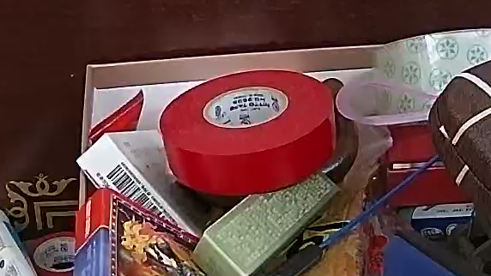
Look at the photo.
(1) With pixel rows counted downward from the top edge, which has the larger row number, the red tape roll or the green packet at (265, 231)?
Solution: The green packet
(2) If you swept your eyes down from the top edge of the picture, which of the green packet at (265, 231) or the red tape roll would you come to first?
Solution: The red tape roll
